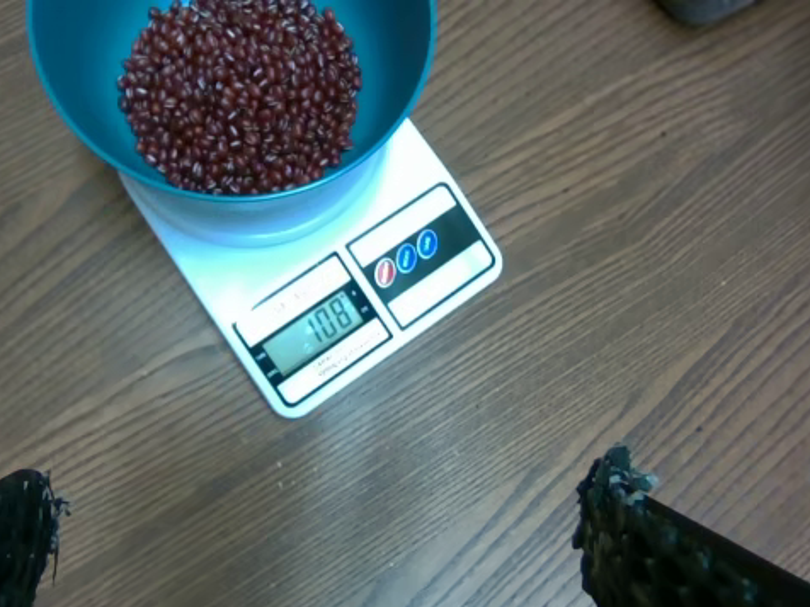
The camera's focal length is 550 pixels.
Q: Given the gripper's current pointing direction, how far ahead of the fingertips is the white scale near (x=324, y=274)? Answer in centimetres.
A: 20 cm.
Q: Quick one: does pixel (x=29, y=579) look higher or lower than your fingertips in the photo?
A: Lower.
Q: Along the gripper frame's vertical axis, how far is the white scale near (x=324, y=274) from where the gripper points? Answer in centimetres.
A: 4 cm down.
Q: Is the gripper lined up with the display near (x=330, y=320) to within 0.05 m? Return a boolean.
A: False
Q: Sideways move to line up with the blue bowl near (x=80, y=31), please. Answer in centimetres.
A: 11 cm left.
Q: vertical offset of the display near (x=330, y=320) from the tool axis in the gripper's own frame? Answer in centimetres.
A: 6 cm down.
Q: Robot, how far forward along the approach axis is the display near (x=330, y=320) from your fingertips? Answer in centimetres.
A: 19 cm.
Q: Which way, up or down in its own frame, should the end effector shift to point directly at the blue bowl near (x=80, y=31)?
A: Up.
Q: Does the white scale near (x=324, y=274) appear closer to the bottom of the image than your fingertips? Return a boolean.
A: False.
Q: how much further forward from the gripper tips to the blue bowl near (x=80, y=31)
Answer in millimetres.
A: 204 mm.
